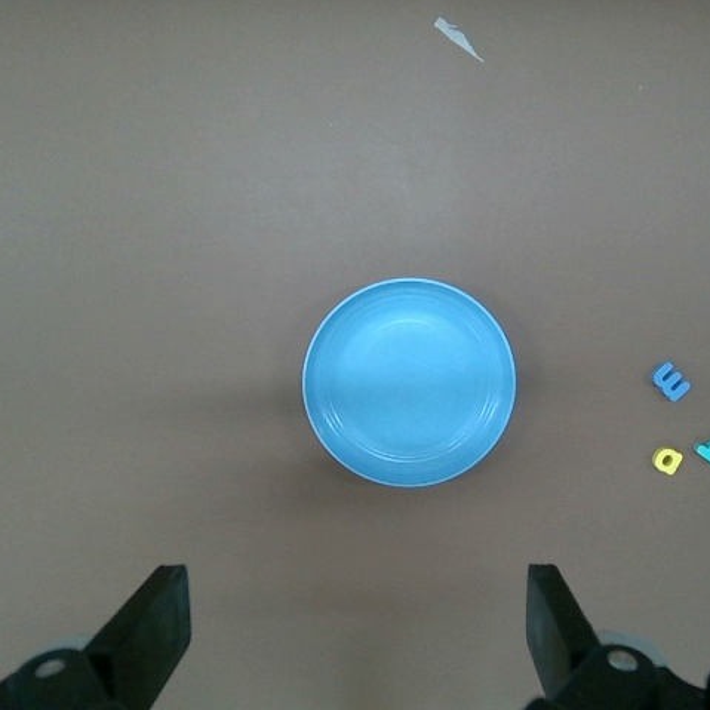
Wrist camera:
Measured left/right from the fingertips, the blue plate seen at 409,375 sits 2.3 cm right.
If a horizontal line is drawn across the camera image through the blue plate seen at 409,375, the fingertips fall below it.
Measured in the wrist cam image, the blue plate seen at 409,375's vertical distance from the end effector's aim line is 1.4 cm up.
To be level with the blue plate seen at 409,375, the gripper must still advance 39.0 cm.
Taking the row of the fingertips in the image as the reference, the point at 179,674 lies below it.
